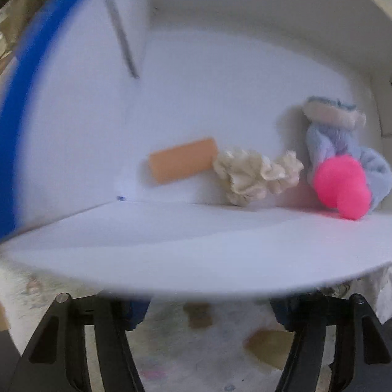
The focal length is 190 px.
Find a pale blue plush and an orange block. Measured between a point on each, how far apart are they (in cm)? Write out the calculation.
Pale blue plush: pixel (332, 139), depth ~ 13.1 cm
Orange block: pixel (181, 164), depth ~ 12.7 cm
Offset across the image ~ 12.7 cm
Depth offset = 13.1 - 12.7 = 0.4 cm
Straight-line distance = sqrt(offset across the image**2 + depth offset**2) = sqrt(12.7**2 + 0.4**2) = 12.7 cm
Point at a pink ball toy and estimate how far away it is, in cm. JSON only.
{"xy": [340, 186], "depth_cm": 11.3}
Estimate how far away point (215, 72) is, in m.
0.137
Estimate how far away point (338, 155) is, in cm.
13.2
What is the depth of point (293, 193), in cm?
15.2
